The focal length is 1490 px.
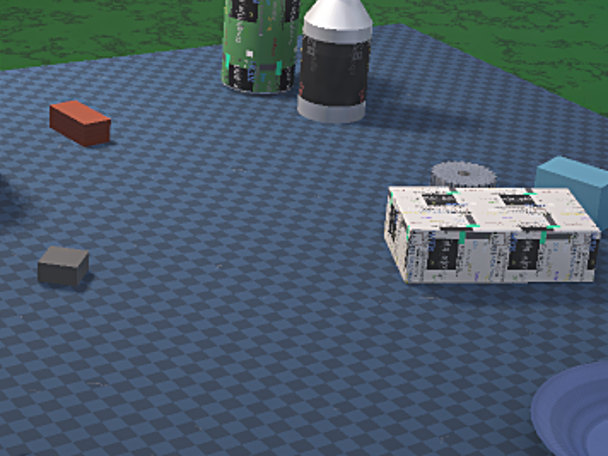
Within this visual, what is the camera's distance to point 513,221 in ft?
3.317

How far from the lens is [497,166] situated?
1.213 metres

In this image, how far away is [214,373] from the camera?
87.7cm

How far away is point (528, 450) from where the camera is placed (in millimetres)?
823

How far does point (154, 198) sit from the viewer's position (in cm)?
110.3

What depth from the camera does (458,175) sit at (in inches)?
44.63
